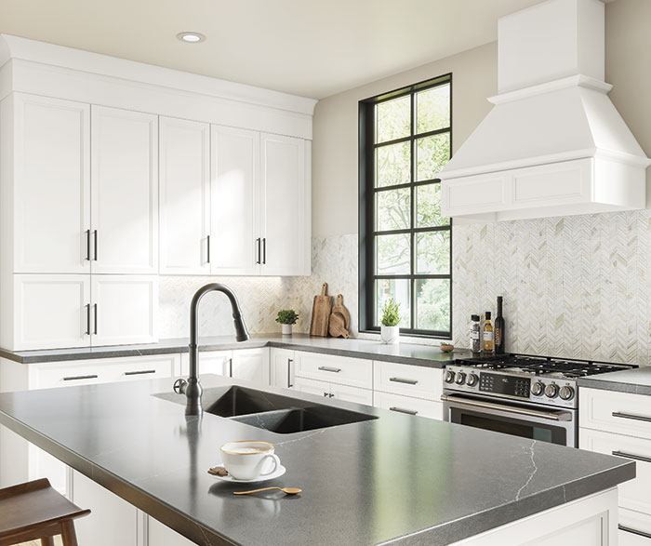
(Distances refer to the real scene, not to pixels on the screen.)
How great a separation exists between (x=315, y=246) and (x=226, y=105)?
52.4 inches

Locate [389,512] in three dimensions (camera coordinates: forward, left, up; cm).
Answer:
(128, -12, -46)

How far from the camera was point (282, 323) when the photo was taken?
5348 millimetres

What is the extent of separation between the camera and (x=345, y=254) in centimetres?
524

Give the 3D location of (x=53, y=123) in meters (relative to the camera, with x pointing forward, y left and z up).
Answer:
(4.23, 1.71, 0.94)

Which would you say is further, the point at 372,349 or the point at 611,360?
the point at 372,349

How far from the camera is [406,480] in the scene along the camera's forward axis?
1.49 m

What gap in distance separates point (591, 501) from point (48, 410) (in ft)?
5.66

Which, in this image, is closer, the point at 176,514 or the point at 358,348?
the point at 176,514

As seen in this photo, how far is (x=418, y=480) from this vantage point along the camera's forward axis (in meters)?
1.50

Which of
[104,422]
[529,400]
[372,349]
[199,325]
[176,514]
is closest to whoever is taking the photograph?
[176,514]

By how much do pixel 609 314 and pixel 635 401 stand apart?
0.86m

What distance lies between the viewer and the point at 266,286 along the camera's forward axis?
567 cm

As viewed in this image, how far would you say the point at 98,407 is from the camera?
2346mm

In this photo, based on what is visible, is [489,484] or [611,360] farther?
[611,360]

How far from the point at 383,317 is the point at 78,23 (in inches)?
103

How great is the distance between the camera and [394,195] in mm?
4984

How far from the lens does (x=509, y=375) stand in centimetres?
328

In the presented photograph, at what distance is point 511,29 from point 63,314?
125 inches

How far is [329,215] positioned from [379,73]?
1.19m

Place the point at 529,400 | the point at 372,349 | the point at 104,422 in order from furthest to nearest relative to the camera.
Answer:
the point at 372,349
the point at 529,400
the point at 104,422

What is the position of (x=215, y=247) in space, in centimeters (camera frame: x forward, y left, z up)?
(496, 81, 19)

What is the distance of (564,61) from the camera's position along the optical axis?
348cm
